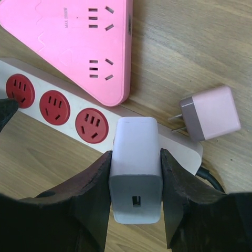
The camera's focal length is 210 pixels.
real length of the white plug block at (136,145) (inches): 2.9
width of the white plug block at (136,145) (inches): 1.1
the white plug block at (136,145) vs the small two-prong adapter at (209,112) closest: white plug block
